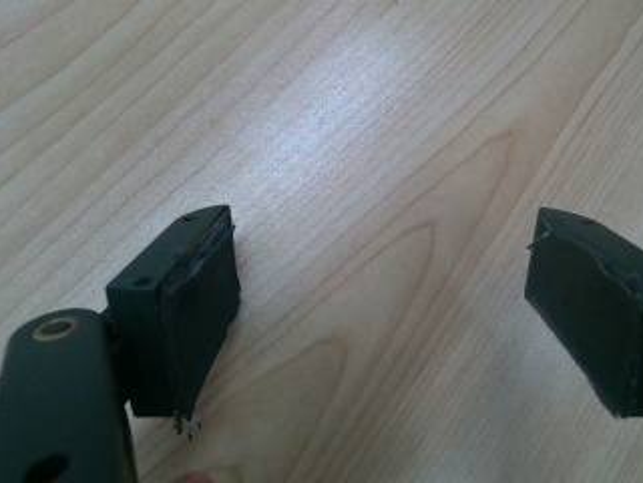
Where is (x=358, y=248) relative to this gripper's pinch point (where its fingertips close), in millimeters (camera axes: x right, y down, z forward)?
(-3, 6, 8)

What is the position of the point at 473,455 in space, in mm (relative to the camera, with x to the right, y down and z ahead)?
(38, 53, 105)

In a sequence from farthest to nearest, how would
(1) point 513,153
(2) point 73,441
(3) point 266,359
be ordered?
1. (1) point 513,153
2. (3) point 266,359
3. (2) point 73,441

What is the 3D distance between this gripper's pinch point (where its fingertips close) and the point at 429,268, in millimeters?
21

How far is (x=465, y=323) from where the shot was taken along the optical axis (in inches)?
4.44

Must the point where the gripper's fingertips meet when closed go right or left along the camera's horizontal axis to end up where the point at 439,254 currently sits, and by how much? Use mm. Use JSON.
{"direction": "right", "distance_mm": 19}

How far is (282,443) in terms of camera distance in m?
0.102

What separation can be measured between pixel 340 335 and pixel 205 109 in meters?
0.069

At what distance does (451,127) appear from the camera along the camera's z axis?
0.416 feet

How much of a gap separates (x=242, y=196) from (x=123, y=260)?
0.032 metres

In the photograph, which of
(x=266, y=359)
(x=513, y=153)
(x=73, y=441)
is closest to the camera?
(x=73, y=441)

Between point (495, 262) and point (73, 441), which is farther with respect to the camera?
point (495, 262)

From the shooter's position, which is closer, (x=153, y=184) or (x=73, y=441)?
(x=73, y=441)

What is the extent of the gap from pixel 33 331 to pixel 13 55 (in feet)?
0.282

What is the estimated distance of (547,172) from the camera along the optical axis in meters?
0.127

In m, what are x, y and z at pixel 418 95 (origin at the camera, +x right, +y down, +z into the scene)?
(0.029, -0.043, 0.128)

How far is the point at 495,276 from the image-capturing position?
117mm

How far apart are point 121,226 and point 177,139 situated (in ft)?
0.086

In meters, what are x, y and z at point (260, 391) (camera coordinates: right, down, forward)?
(-0.014, 0.035, 0.104)

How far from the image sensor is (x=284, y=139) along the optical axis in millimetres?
120

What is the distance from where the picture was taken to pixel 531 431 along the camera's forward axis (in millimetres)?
108

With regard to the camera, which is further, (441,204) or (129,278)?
(441,204)

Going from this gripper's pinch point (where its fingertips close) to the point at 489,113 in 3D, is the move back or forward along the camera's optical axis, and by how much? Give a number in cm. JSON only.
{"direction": "forward", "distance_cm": 2.2}

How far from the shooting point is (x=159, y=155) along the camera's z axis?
0.115m

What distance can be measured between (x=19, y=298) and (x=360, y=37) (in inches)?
4.45

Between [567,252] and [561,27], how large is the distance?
0.326 ft

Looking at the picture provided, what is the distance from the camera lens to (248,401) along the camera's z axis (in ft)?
0.338
